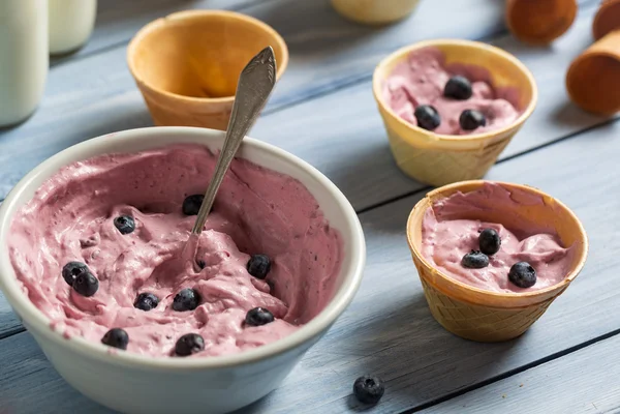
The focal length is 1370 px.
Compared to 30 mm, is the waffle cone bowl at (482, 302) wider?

Yes.

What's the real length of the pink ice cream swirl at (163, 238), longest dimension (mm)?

Around 150 mm.

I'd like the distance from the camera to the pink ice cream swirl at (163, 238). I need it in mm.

Around 628 mm.

